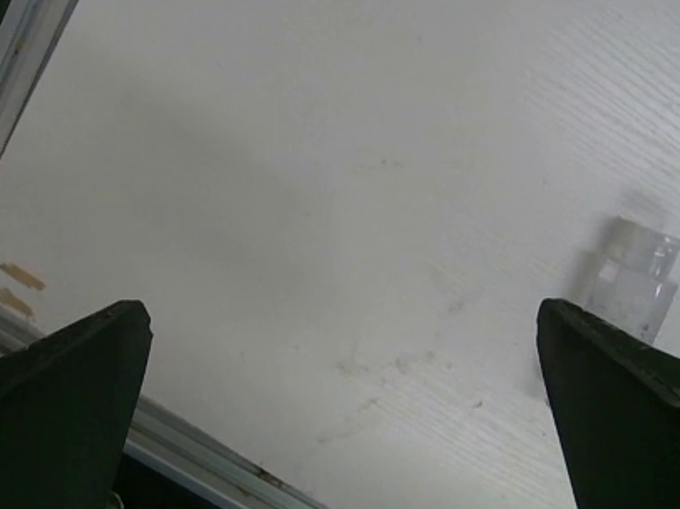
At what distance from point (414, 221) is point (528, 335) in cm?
9.8

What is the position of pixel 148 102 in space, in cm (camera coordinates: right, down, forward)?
(-11.3, -8.9, 38.7)

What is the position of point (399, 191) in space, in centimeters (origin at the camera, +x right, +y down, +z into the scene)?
(3.5, -3.7, 38.2)

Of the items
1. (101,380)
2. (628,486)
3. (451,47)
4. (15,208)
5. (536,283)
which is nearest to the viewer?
(628,486)

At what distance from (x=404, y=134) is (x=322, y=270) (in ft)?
0.310

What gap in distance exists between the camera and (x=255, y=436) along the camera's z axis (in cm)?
42.7

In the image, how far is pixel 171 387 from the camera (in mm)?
426

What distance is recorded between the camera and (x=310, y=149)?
38.2 centimetres

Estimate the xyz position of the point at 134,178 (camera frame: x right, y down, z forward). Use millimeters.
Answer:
(-123, -46, 398)

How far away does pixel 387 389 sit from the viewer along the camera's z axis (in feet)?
1.344

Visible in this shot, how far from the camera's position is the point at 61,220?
40.9 cm

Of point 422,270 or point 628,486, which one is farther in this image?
point 422,270

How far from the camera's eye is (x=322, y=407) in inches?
16.42

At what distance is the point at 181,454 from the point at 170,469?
0.012 metres

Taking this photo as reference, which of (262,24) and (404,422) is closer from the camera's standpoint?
(262,24)

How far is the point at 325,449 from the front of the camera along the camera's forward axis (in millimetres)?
423

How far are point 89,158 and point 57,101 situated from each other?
3.8 cm

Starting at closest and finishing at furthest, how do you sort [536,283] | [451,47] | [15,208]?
[451,47] → [536,283] → [15,208]

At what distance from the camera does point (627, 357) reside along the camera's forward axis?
0.102 m

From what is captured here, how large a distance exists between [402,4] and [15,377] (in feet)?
1.032

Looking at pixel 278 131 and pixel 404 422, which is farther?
pixel 404 422

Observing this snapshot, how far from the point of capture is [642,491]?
0.094 meters

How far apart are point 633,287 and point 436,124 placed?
0.150 metres
